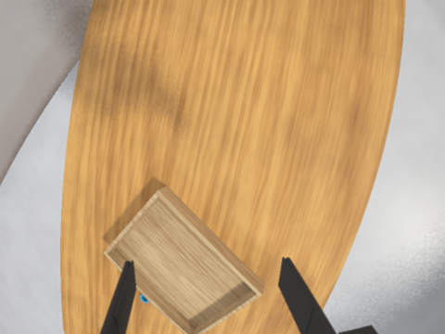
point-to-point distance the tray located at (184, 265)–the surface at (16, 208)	30.6 cm
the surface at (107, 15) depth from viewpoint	30.7 cm
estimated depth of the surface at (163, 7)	29.0 cm
